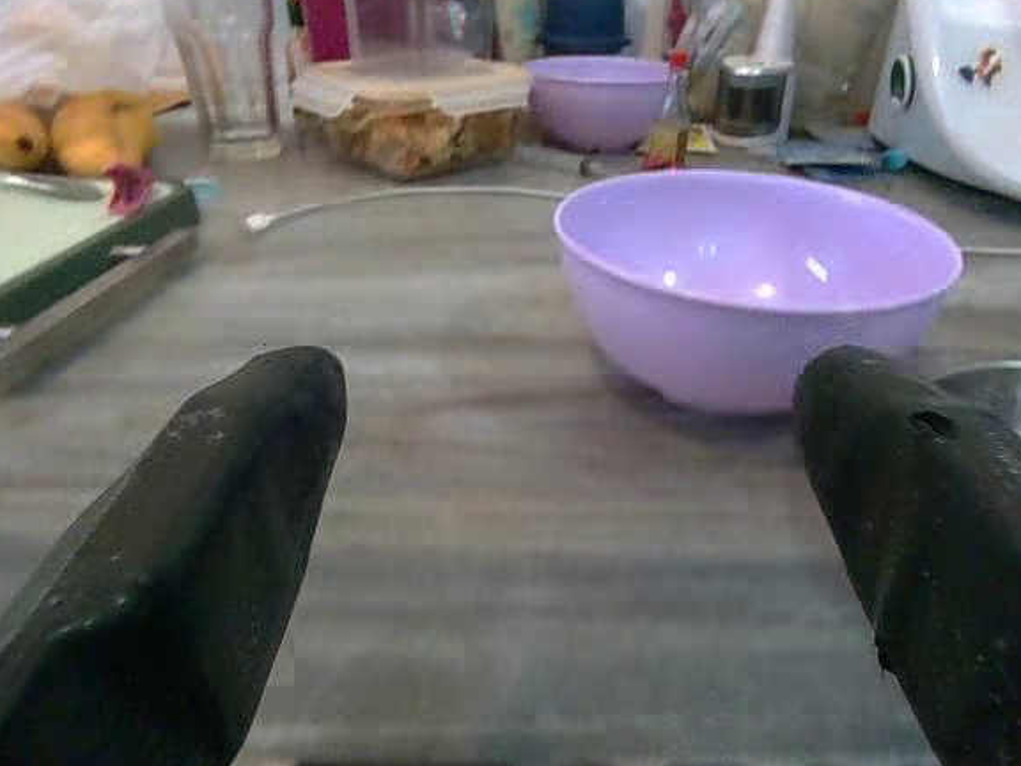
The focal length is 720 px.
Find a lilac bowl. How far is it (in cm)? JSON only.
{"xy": [754, 284], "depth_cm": 30.4}
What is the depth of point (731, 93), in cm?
61.9
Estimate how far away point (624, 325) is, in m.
0.23
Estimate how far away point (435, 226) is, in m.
0.44
